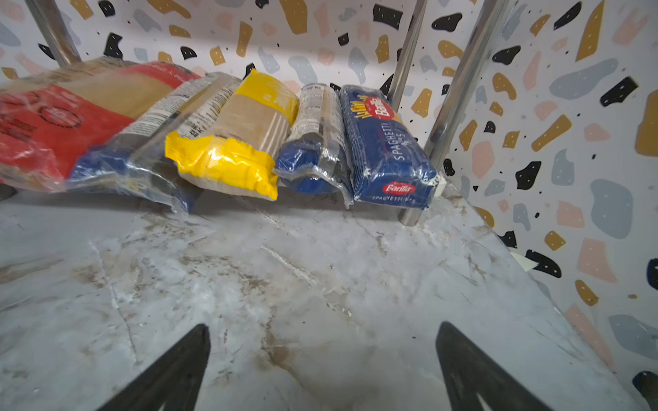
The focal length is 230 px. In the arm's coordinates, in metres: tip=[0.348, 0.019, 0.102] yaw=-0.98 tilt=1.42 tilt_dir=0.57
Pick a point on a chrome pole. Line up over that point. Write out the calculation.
Chrome pole: pixel (459, 89)
Spot straight below the gripper: below the picture
Offset right in the picture ≈ 0.117 m
Offset up in the picture ≈ 0.176 m
Picture right, in the arm's axes = (cos(yaw), sin(yaw)) = (cos(-0.98), sin(-0.98)) = (0.557, -0.830)
Picture up, in the arm's axes = (-sin(yaw), cos(yaw)) = (0.830, 0.557)
Move = offset right × picture right + offset up × picture up = 0.117 × (0.557, -0.830) + 0.176 × (0.830, 0.557) = (0.211, 0.001) m
Target = tip + move = (0.348, 0.019) + (0.211, 0.001) = (0.559, 0.020) m
Length of the move = √(0.211² + 0.001²) = 0.211 m
Lined up before moving (within 0.02 m)? 0.211 ≥ 0.02, so no
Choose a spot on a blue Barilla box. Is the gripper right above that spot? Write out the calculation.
Blue Barilla box: pixel (386, 142)
Spot straight below the gripper: below the picture
Offset right in the picture ≈ 0.058 m
Offset up in the picture ≈ 0.154 m
Picture right, in the arm's axes = (cos(yaw), sin(yaw)) = (cos(-0.98), sin(-0.98)) = (0.557, -0.830)
Picture up, in the arm's axes = (-sin(yaw), cos(yaw)) = (0.830, 0.557)
Move = offset right × picture right + offset up × picture up = 0.058 × (0.557, -0.830) + 0.154 × (0.830, 0.557) = (0.160, 0.038) m
Target = tip + move = (0.348, 0.019) + (0.160, 0.038) = (0.508, 0.057) m
Length of the move = √(0.160² + 0.038²) = 0.164 m
Lined up (within 0.02 m)? 0.164 ≥ 0.02, so no
